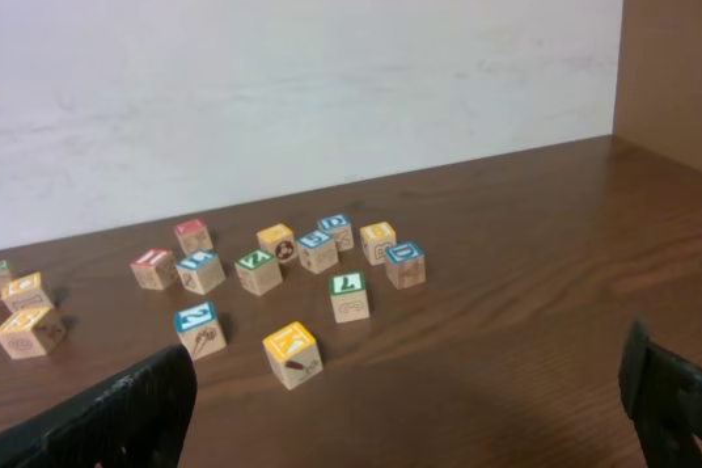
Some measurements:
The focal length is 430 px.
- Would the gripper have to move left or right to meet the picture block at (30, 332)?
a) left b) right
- a
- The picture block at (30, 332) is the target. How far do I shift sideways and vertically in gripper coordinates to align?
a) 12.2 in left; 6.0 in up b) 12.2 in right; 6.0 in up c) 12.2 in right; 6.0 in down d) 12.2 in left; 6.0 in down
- d
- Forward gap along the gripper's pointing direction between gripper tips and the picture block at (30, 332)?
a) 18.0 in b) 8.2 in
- b
